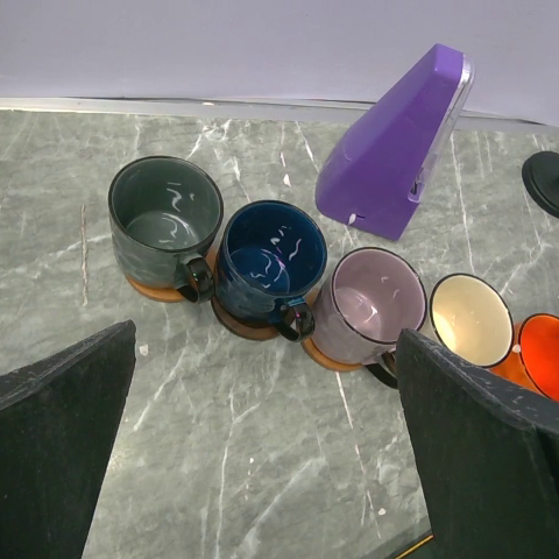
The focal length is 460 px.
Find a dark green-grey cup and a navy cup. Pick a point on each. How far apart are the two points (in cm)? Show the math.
Dark green-grey cup: pixel (165, 206), depth ≈ 42.4 cm
Navy cup: pixel (273, 256), depth ≈ 44.1 cm
Difference across the image ≈ 10.9 cm
Depth difference = 44.1 − 42.4 = 1.7 cm
Straight-line distance = √(difference across the image² + depth difference²) = √(10.9² + 1.7²) = 11.0 cm
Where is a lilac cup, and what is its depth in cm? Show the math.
Pixel: (373, 297)
Edge pixels: (322, 352), (408, 265)
Size in the image = √((408 − 322)² + (352 − 265)²) = 122 px
True size ≈ 11.3 cm
Distance from the camera = focal length × true size / size in the image = 460 × 11.3 / 122 = 42.6 cm
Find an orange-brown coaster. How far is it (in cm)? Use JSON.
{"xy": [158, 294], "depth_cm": 42.2}
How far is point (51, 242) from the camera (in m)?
0.421
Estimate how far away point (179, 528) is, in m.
0.357
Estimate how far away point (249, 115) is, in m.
0.557
